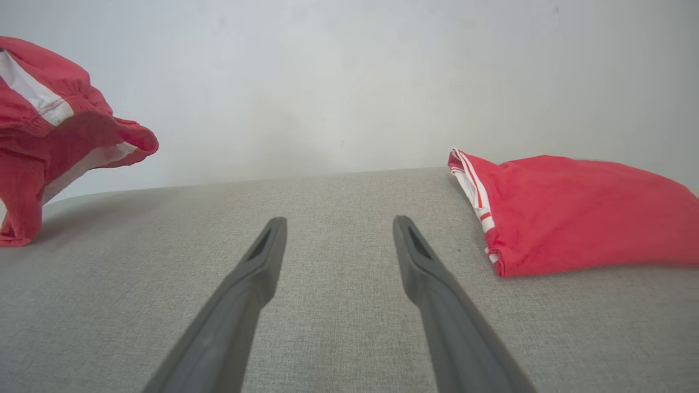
For this image, determine the depth of the spot at pixel (627, 152).
A) 49 centimeters
B) 30 centimeters
A) 49 centimeters
Estimate how far from the lens the spot at pixel (519, 43) is.
A) 28 centimeters
B) 43 centimeters
B) 43 centimeters
Based on this photo, what's the distance between the spot at pixel (379, 34) and the spot at pixel (627, 152)?
A) 17 centimeters
B) 30 centimeters
C) 52 centimeters
C) 52 centimeters
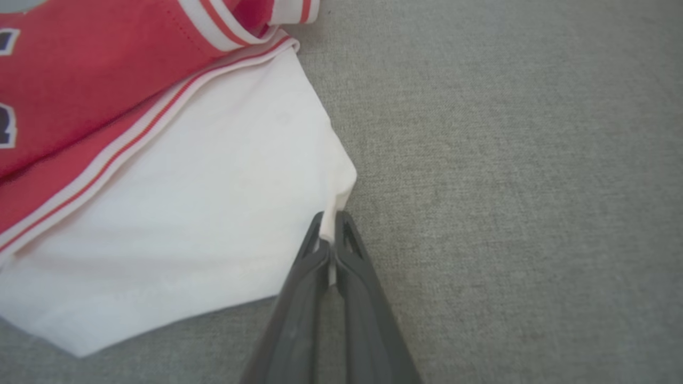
For this image, determine the depth of the spot at pixel (548, 311).
A) 36 centimeters
B) 8 centimeters
C) 3 centimeters
D) 16 centimeters
B) 8 centimeters
Estimate how far from the lens the spot at pixel (137, 240) is.
A) 15 centimeters
B) 23 centimeters
C) 9 centimeters
D) 6 centimeters
C) 9 centimeters
Based on this photo, what's the distance between the spot at pixel (432, 246) and the spot at pixel (548, 311) in cm? Roughly is fine.
4 centimeters
